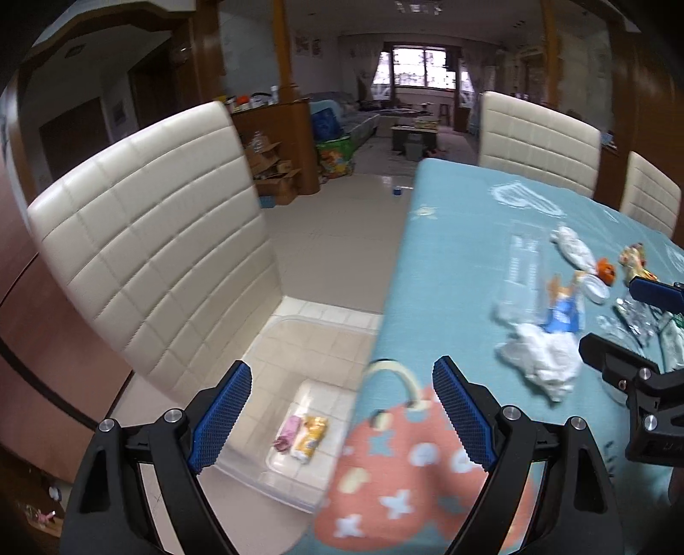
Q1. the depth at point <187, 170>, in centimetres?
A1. 34.2 cm or so.

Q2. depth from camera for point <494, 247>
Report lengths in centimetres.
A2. 28.3 cm, roughly.

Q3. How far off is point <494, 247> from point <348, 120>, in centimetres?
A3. Roughly 408.5 cm in a straight line.

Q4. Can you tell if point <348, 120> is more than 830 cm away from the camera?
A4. No.

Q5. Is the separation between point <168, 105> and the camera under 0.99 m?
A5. No.

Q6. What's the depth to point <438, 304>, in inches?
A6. I'd say 9.0 in.

